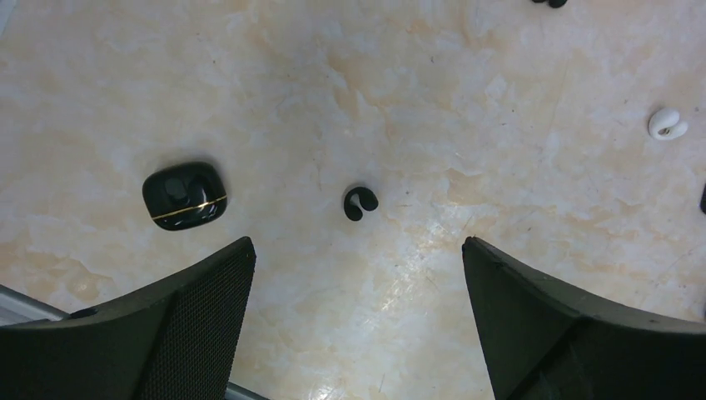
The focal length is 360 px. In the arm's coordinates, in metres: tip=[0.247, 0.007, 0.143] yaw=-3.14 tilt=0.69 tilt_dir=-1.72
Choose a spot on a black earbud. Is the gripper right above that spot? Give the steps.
Black earbud: at (369, 203)
Going straight down, the gripper lands at: (338, 192)
Error right in the image ~ 0.022 m
Error up in the image ~ -0.007 m
Image right, in the arm's axes = (cos(yaw), sin(yaw)) = (cos(-3.14), sin(-3.14)) = (-1.000, -0.002)
Image up, in the arm's axes = (-sin(yaw), cos(yaw)) = (0.002, -1.000)
Move = error right * image right + error up * image up = 0.022 * (-1.000, -0.002) + (-0.007) * (0.002, -1.000) = (-0.022, 0.007) m
Target = tip + move = (0.247, 0.007) + (-0.022, 0.007) = (0.225, 0.014) m
Distance to move = sqrt((-0.022)**2 + 0.007**2) = 0.023 m
Lined up (within 0.02 m)? 0.023 >= 0.02, so no
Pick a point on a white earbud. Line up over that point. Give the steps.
White earbud: at (665, 128)
Going straight down, the gripper lands at: (338, 192)
Error right in the image ~ 0.261 m
Error up in the image ~ 0.050 m
Image right, in the arm's axes = (cos(yaw), sin(yaw)) = (cos(-3.14), sin(-3.14)) = (-1.000, -0.002)
Image up, in the arm's axes = (-sin(yaw), cos(yaw)) = (0.002, -1.000)
Move = error right * image right + error up * image up = 0.261 * (-1.000, -0.002) + 0.050 * (0.002, -1.000) = (-0.261, -0.051) m
Target = tip + move = (0.247, 0.007) + (-0.261, -0.051) = (-0.014, -0.044) m
Distance to move = sqrt((-0.261)**2 + (-0.051)**2) = 0.266 m
Already lined up (within 0.02 m)? 0.266 >= 0.02, so no
